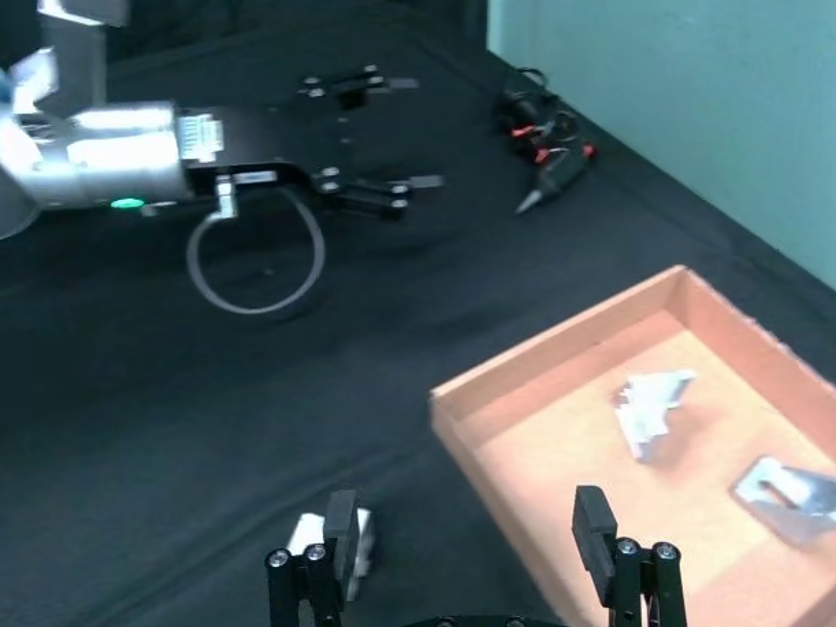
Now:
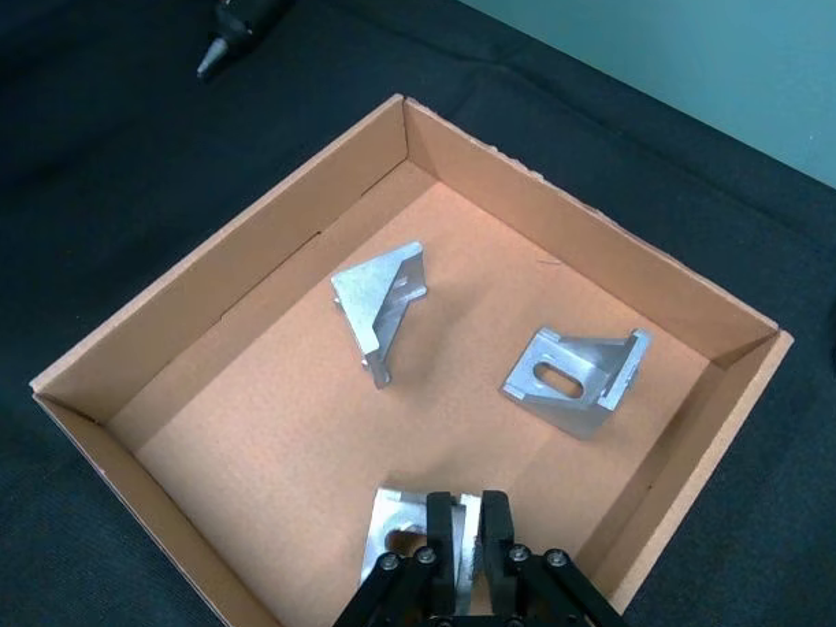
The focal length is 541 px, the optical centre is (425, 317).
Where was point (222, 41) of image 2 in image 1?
[538, 192]
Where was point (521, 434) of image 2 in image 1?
[743, 528]
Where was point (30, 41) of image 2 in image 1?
[400, 163]
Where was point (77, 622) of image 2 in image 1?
[422, 555]
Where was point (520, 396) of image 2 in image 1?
[749, 499]
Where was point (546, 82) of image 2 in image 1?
[774, 277]
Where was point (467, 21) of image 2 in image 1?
[713, 217]
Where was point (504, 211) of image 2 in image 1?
[740, 364]
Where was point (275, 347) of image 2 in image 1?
[563, 413]
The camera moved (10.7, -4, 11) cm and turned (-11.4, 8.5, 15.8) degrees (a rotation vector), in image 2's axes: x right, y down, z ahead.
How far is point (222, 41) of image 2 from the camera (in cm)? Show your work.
Match in image 1: (538, 192)
Lens distortion: small
Without the rotation = (538, 192) rotated by (11.4, -8.5, -15.8) degrees = (407, 58)
Shift in x = 407 − 222 = 185 px
Pixels from centre = 407 − 425 = -18 px
Depth = (focal length × move right − pixels from centre × move ahead) / shift = (541 × 10.7 − (-18) × 11) / 185 = (5788.7 − (-198)) / 185 = 5986.7 / 185 = 32.4 cm
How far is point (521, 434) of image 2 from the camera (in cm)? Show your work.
Match in image 1: (743, 528)
Lens distortion: small
Without the rotation = (743, 528) rotated by (11.4, -8.5, -15.8) degrees = (660, 330)
Shift in x = 660 − 521 = 139 px
Pixels from centre = 660 − 425 = 235 px
Depth = (focal length × move right − pixels from centre × move ahead) / shift = (541 × 10.7 − 235 × 11) / 139 = (5788.7 − 2585) / 139 = 3203.7 / 139 = 23.0 cm
